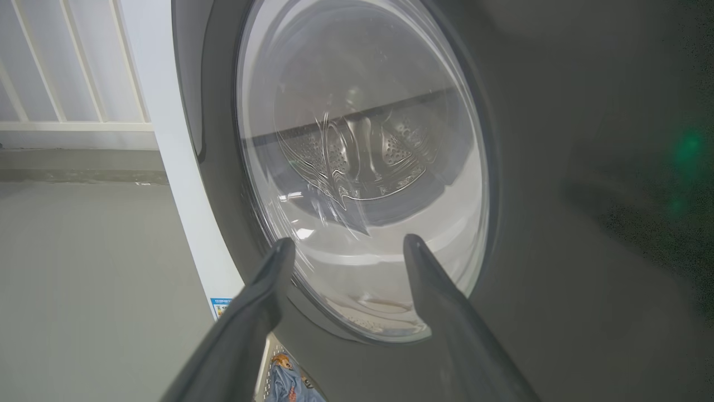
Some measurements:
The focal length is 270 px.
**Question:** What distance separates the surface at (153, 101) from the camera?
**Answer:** 34.6 cm

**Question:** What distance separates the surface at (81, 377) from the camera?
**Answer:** 48.9 cm

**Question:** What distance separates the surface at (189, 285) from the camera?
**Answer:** 69.4 cm

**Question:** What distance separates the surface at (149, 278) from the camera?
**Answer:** 70.7 cm

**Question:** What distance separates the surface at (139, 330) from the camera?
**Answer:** 58.4 cm

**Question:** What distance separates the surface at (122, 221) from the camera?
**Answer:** 89.2 cm

